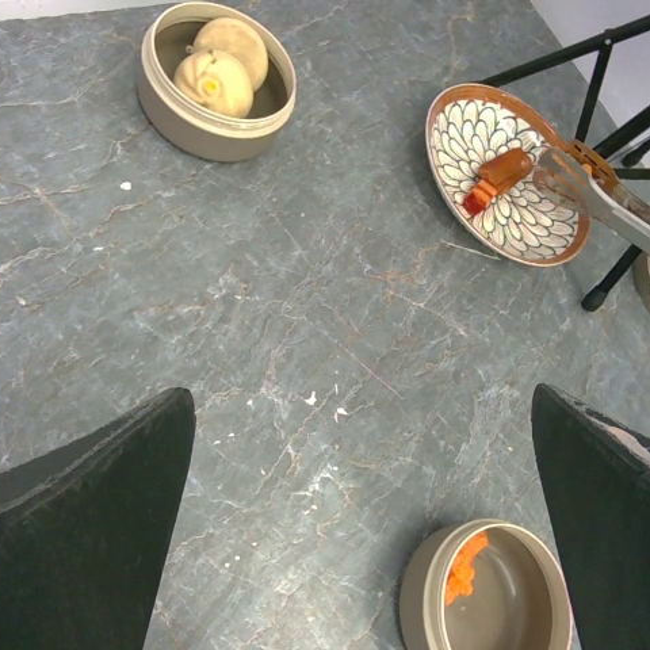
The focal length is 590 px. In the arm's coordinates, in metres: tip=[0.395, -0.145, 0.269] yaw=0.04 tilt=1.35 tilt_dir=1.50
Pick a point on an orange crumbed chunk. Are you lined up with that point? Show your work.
Orange crumbed chunk: pixel (461, 581)
Going straight down, the gripper lands at: (187, 521)
Error right in the image ≈ 0.181 m
Error up in the image ≈ -0.034 m
Image right, in the arm's axes = (cos(yaw), sin(yaw)) = (cos(0.04), sin(0.04)) = (0.999, 0.040)
Image up, in the arm's axes = (-sin(yaw), cos(yaw)) = (-0.040, 0.999)
Move = error right × image right + error up × image up = 0.181 × (0.999, 0.040) + (-0.034) × (-0.040, 0.999) = (0.182, -0.027) m
New position = tip + move = (0.395, -0.145) + (0.182, -0.027) = (0.577, -0.172) m
Length of the move = √(0.182² + (-0.027)²) = 0.184 m
Lined up (within 0.02 m)? 0.184 ≥ 0.02, so no
